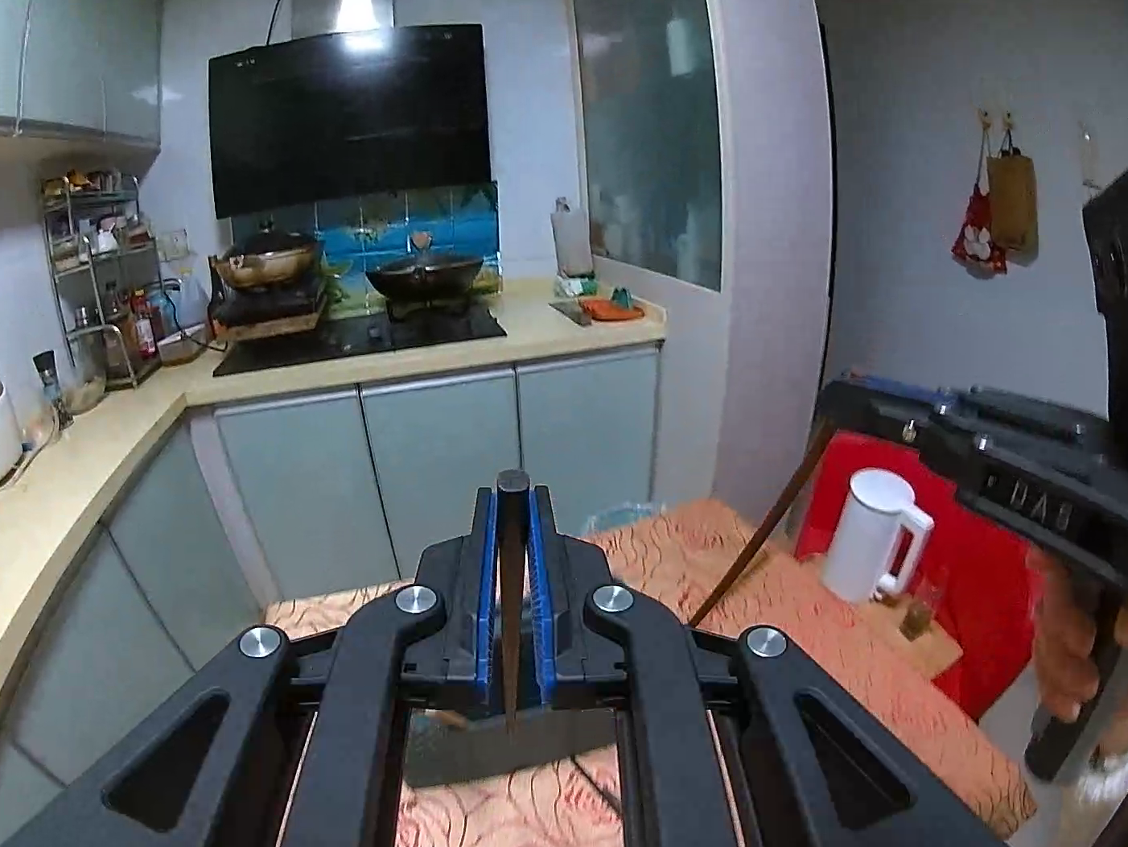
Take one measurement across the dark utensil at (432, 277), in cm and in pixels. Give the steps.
Physical span ≈ 28.8 cm
Opposite edges: (367, 277), (475, 277)
Span in the image = 475 - 367 = 108 px
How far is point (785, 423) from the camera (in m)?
1.073
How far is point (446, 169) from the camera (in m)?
1.384
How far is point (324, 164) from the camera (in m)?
1.288
